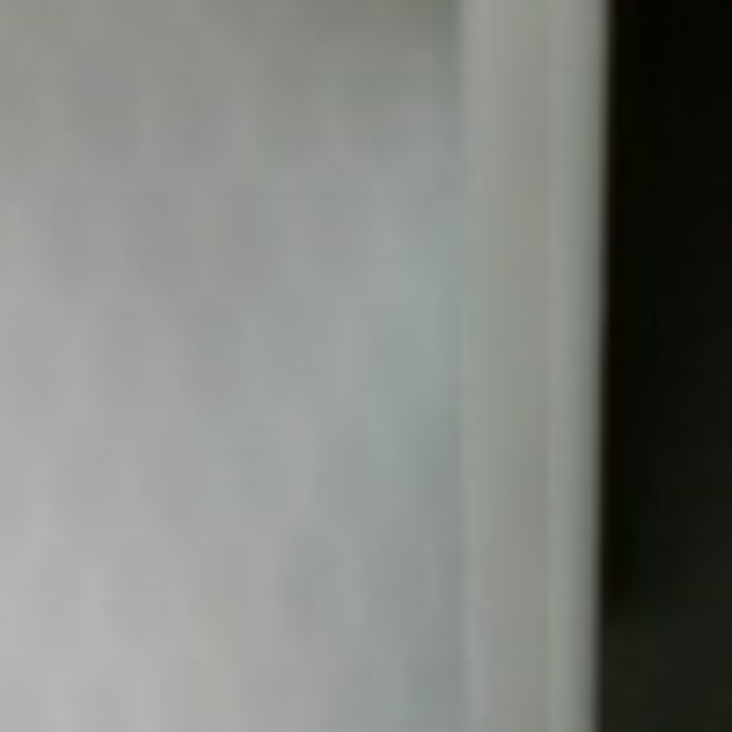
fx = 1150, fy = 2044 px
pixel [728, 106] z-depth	9.1 centimeters
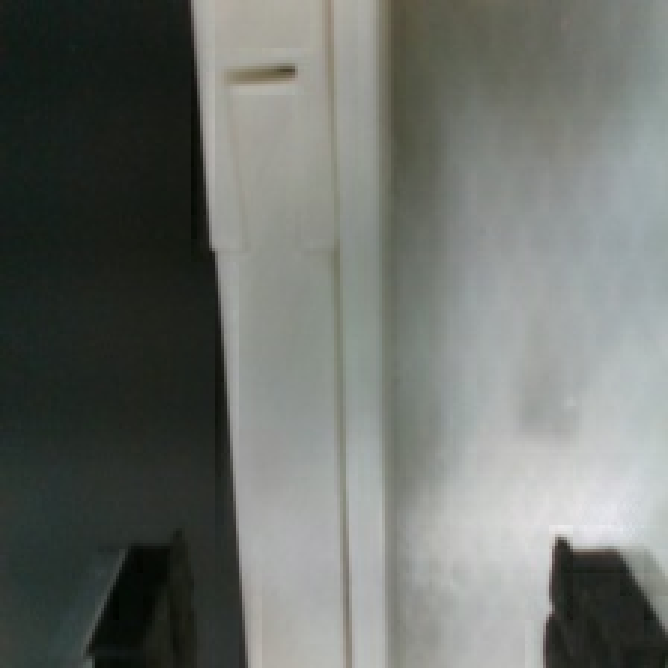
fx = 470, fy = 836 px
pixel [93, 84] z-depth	11.1 centimeters
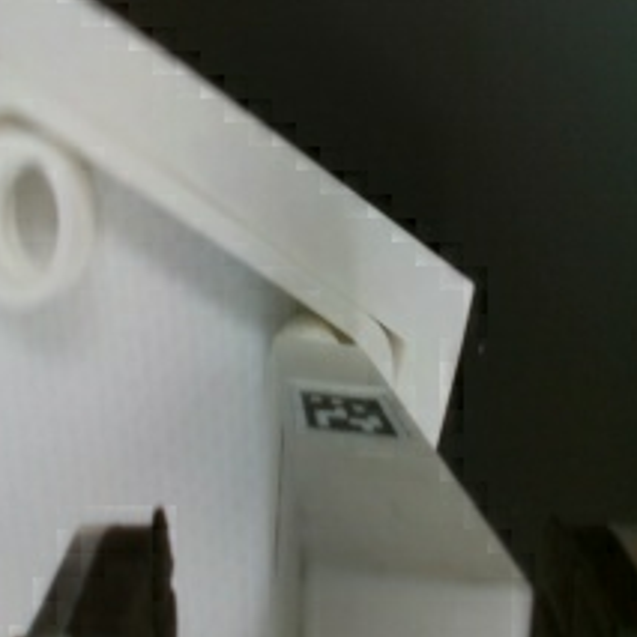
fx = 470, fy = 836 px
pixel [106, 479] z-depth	18.5 centimeters
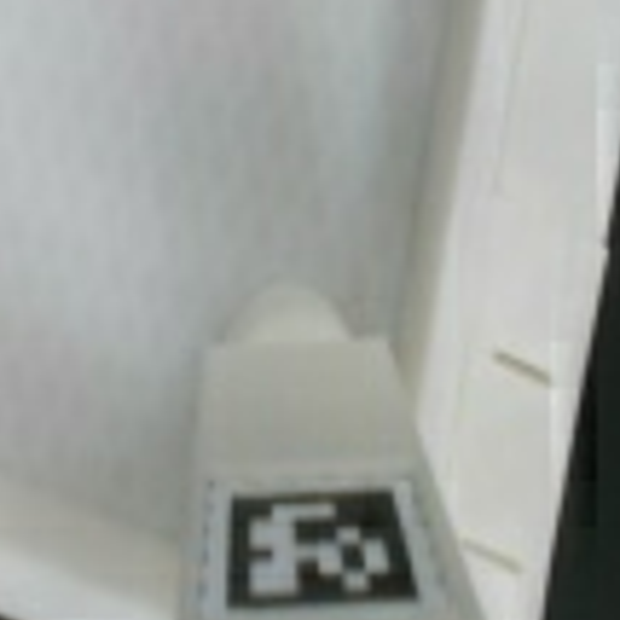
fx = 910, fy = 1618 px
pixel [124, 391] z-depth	18.2 centimeters
